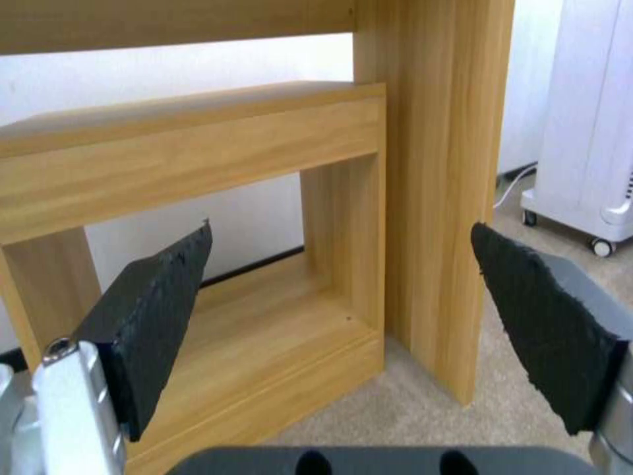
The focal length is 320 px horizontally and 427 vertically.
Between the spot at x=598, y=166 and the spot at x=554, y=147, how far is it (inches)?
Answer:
5.6 inches or so.
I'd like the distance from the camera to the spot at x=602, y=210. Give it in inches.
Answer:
Maybe 39.9 inches.
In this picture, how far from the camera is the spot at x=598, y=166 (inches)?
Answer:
39.4 inches.
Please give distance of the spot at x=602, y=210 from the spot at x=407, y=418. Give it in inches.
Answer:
Approximately 34.9 inches.
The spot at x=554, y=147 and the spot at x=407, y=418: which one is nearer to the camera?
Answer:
The spot at x=407, y=418 is nearer.
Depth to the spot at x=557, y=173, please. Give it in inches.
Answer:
Its depth is about 44.0 inches.
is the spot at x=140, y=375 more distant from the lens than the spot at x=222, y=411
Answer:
No.
